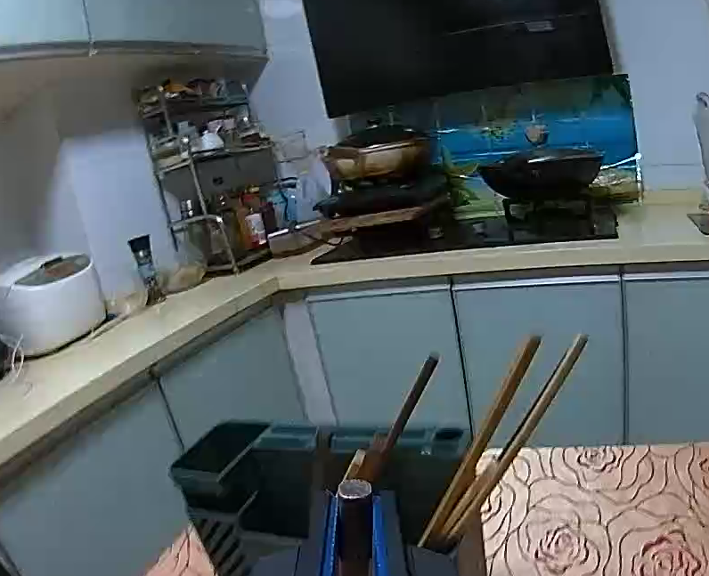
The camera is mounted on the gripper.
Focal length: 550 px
Tell me the distance from the camera to the holder seen at [271, 488].
0.39 metres

Tell me the distance from the camera to point [459, 248].
1.20 metres

Tell me the distance from the camera to point [169, 95].
1.46 metres

